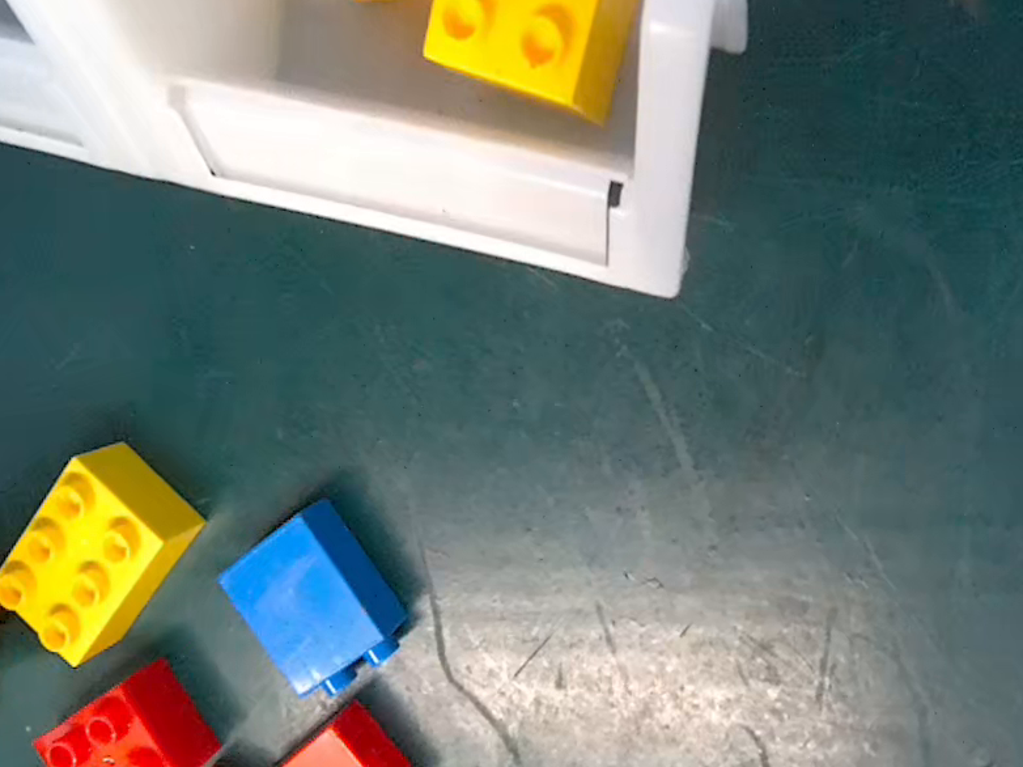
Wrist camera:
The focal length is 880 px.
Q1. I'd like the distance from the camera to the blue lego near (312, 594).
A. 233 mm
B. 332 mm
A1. A

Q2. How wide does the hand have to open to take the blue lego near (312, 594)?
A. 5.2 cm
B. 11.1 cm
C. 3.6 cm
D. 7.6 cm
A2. C

